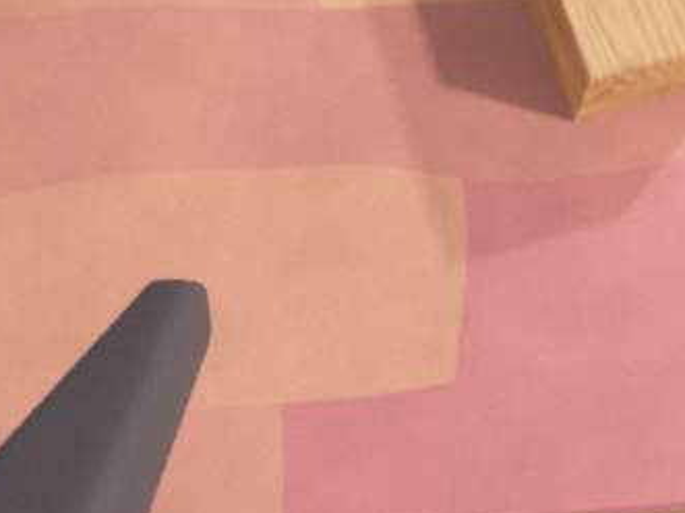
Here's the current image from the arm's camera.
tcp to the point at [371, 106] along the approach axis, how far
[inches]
about 7.6 in
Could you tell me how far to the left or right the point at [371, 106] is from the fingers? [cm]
3.3 cm to the left
